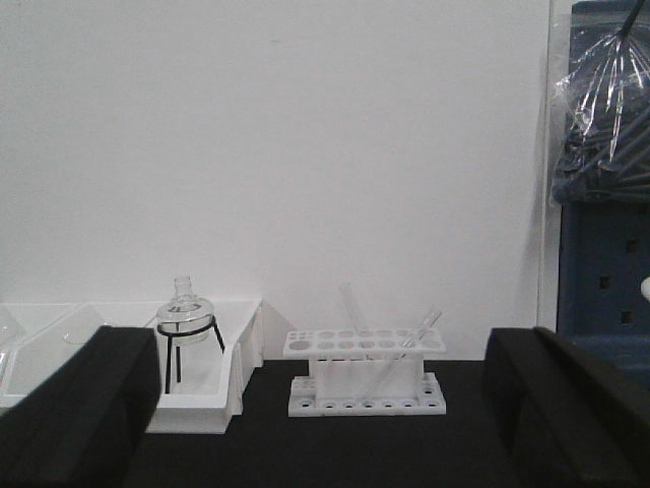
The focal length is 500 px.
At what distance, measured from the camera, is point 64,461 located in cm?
7.3

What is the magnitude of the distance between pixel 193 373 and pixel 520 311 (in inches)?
19.88

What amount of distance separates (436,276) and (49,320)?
653mm

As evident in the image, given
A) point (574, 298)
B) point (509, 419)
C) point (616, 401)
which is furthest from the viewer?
point (574, 298)

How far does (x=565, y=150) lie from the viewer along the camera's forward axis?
684 millimetres

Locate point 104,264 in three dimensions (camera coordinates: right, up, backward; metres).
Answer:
(-0.367, -0.068, -0.842)

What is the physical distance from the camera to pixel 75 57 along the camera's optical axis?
0.776 metres

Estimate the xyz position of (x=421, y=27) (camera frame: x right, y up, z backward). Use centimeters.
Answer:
(14.2, 28.6, -73.5)

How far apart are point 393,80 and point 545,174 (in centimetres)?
26.3

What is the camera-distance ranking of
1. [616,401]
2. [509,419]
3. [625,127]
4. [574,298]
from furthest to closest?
[574,298] > [625,127] > [509,419] > [616,401]

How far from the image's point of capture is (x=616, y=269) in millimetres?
735

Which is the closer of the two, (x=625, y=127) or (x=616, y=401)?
(x=616, y=401)

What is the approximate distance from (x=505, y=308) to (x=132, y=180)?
0.627 m

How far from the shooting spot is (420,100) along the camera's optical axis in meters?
0.750

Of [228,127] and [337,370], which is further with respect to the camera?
[228,127]

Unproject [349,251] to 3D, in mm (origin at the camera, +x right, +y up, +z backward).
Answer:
(41, -44, -801)

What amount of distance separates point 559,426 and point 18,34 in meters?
0.920

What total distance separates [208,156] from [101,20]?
254mm

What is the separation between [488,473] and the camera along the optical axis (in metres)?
0.557

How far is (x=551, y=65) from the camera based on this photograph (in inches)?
28.28

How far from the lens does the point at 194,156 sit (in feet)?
2.593

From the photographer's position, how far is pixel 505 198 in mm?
765

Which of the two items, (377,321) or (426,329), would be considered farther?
(377,321)
